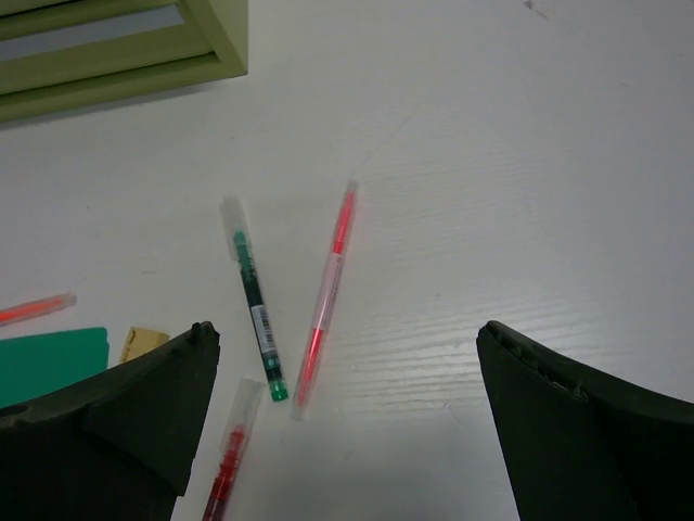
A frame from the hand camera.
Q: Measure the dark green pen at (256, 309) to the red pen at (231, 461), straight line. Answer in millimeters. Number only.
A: 87
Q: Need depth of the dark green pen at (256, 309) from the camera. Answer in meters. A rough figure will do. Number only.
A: 0.26
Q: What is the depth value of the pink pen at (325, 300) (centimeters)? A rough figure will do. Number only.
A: 26
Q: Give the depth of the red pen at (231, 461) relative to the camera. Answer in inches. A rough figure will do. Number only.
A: 9
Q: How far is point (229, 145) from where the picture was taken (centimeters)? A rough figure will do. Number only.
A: 31
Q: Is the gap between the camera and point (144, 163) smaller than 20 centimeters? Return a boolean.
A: false
